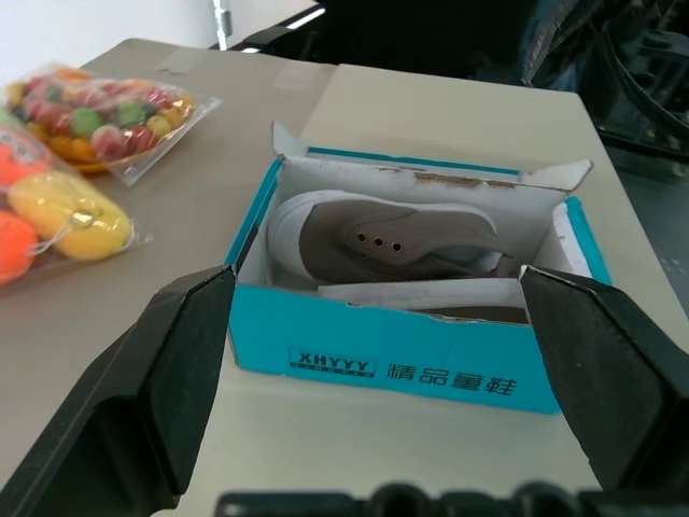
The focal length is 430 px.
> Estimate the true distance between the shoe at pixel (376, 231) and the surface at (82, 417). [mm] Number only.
215
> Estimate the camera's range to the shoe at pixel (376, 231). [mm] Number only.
261
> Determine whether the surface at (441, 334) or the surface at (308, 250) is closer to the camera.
surface at (441, 334)
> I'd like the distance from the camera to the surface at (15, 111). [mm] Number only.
389
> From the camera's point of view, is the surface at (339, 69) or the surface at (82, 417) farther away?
surface at (339, 69)
